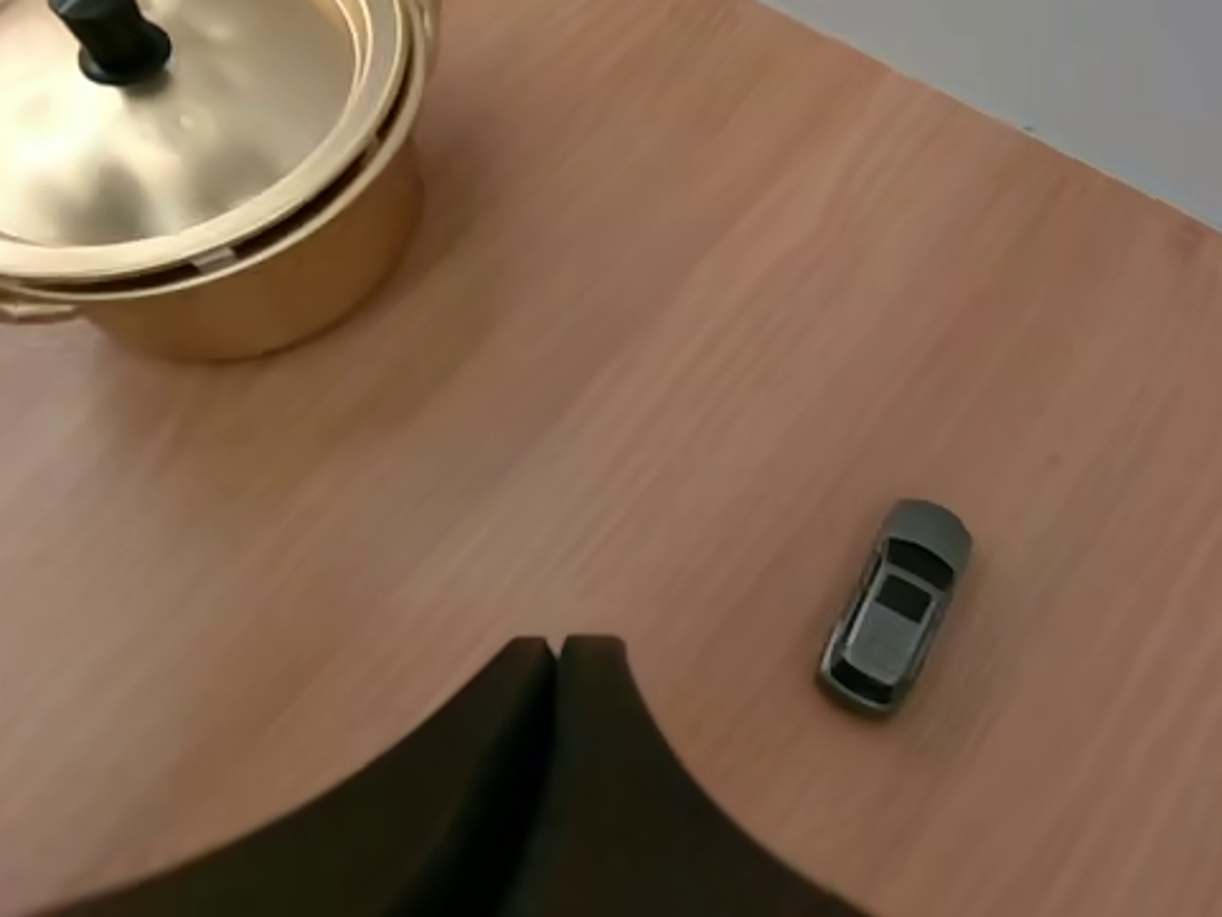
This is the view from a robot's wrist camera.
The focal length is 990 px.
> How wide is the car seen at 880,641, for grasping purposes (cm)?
Side to side, the width of the car seen at 880,641 is about 2.4 cm.
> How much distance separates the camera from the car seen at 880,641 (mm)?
The car seen at 880,641 sits 270 mm from the camera.
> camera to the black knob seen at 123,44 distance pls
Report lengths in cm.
The black knob seen at 123,44 appears at a camera distance of 29.1 cm.
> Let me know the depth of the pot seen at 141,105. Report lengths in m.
Looking through the camera, the pot seen at 141,105 is about 0.295 m away.
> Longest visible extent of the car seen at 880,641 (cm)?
Physically, the car seen at 880,641 is about 6.5 cm in length.
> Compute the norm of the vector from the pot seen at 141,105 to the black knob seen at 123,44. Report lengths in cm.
The distance of the pot seen at 141,105 from the black knob seen at 123,44 is about 1.8 cm.
